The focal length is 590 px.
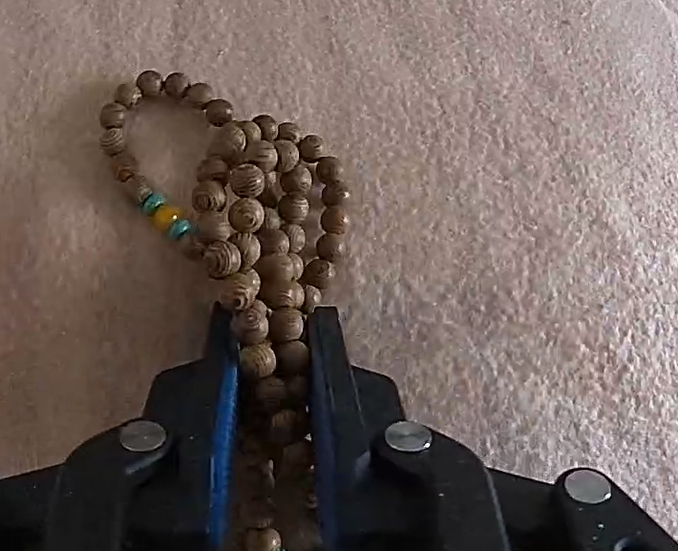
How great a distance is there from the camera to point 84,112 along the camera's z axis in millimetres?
126

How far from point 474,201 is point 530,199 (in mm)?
19

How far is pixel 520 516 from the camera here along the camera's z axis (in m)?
0.076

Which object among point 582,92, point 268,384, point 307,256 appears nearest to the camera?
point 268,384

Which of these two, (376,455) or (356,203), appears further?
(356,203)

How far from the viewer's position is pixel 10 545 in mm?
66

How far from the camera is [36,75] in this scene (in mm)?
125

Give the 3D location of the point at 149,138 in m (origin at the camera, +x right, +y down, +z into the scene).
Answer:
(-0.044, -0.031, 0.129)

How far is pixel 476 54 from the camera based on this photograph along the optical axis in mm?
169

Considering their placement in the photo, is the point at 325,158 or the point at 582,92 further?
the point at 582,92

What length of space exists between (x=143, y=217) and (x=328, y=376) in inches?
2.23

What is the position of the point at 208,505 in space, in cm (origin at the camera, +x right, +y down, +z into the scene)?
(-1.6, 3.1, 7.2)

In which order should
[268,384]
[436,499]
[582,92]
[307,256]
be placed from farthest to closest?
[582,92], [307,256], [268,384], [436,499]

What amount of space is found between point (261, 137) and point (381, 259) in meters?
0.040

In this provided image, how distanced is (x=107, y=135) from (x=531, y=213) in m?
0.111

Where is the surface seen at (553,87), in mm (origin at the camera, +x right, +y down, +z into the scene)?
(71, -58, 175)

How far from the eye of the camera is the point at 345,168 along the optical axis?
0.467 ft

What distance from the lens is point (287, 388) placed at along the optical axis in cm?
10.9

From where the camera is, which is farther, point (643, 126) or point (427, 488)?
point (643, 126)

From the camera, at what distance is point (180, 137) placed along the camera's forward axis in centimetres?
13.1

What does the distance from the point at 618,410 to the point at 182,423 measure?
0.116 metres

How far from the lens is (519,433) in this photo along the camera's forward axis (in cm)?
13.5

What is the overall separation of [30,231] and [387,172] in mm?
86
